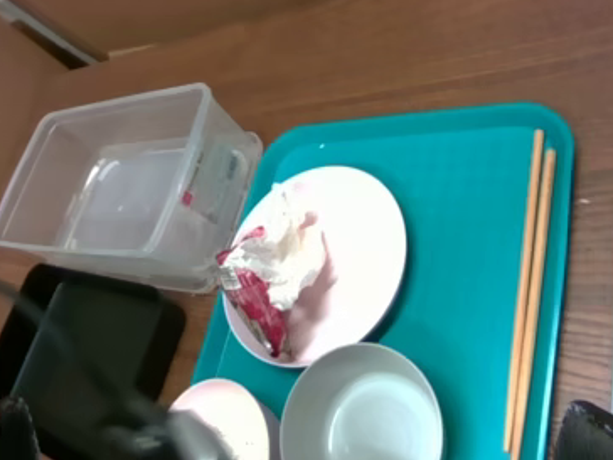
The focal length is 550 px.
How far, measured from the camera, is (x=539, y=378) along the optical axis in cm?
35.7

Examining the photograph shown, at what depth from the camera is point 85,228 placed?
732 mm

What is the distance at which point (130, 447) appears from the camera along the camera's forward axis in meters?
0.255

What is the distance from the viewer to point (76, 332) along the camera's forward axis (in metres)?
0.646

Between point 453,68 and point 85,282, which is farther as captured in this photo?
point 85,282

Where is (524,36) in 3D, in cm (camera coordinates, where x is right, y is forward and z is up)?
(19.3, 48.7, 17.2)

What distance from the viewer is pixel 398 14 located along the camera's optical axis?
23.08 inches

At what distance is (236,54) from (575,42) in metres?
0.416

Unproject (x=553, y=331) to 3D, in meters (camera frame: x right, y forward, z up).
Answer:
(0.161, 0.359, -0.066)

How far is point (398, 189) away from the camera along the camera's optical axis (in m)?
0.488

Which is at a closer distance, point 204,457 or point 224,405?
point 204,457

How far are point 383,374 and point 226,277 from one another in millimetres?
162

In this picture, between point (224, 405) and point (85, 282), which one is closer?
point (224, 405)

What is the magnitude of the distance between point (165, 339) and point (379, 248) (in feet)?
0.775

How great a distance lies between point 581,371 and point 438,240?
143mm

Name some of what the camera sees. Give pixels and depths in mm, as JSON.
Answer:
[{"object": "white tissue", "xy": [285, 245], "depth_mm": 479}]

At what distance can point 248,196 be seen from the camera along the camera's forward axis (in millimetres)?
571

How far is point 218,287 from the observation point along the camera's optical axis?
21.98 inches
